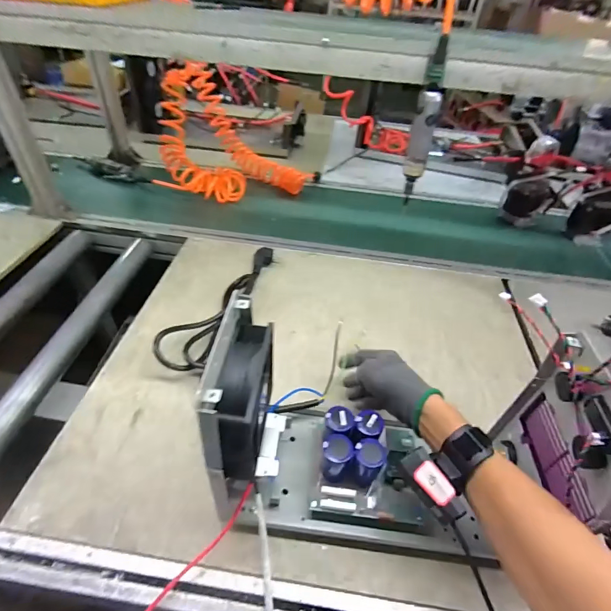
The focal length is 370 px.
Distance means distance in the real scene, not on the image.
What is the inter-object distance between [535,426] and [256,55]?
696 mm

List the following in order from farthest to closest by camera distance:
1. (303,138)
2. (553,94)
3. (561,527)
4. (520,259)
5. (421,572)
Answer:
(303,138), (520,259), (553,94), (421,572), (561,527)

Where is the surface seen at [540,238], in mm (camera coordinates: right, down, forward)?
(638, -182, 1010)

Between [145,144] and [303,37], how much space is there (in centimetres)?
79.8

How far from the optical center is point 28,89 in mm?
1524

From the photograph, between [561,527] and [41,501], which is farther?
[41,501]

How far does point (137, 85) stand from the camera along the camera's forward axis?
3.928 ft

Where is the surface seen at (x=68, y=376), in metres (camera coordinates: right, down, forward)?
(-0.475, 0.142, 0.745)

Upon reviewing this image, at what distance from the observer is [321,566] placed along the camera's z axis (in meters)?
0.41

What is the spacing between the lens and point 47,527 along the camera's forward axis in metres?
0.42

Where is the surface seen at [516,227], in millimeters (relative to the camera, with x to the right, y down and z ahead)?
(592, -220, 1045)

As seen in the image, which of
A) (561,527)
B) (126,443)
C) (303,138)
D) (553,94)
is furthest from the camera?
(303,138)

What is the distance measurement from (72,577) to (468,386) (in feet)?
1.89

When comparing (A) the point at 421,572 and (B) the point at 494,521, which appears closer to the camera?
(B) the point at 494,521

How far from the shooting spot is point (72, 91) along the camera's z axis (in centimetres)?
157.3

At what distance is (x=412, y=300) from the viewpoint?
0.73 m

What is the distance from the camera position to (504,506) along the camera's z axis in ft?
1.08

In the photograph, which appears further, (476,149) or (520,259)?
(476,149)

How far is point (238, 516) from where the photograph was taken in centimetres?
42.2

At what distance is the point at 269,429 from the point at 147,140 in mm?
1139

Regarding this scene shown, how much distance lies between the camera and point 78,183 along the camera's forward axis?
3.657 feet

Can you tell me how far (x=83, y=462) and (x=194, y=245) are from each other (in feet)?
1.60

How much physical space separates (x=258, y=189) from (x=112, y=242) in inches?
16.28
